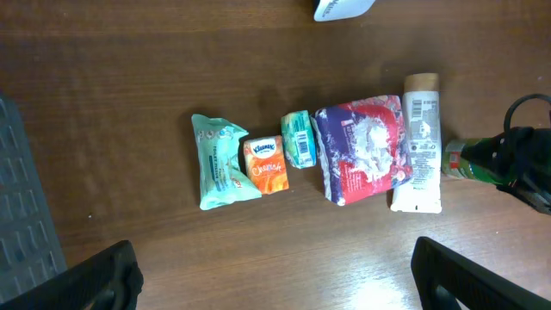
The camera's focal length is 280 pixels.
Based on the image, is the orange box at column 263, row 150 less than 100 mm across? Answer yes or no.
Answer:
yes
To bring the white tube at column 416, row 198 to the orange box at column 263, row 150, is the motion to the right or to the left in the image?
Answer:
left
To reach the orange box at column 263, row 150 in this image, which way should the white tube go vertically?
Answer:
up
